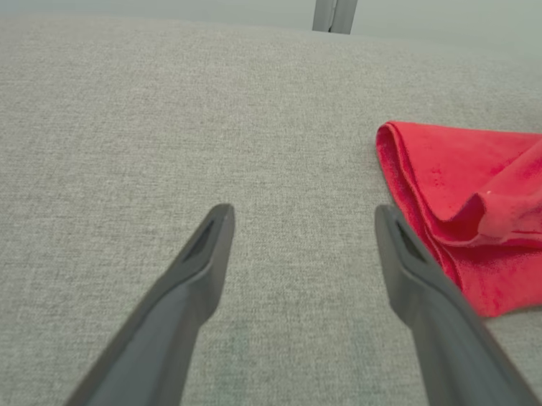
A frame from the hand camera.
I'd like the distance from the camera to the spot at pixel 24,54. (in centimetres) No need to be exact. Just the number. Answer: 27
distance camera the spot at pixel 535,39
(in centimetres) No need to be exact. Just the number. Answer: 67
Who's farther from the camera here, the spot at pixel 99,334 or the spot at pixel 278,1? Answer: spot at pixel 278,1
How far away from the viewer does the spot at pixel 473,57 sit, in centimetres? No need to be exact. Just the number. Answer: 35
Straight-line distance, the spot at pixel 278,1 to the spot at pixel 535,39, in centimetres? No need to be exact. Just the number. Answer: 54
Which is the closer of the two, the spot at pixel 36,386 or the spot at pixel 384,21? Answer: spot at pixel 36,386
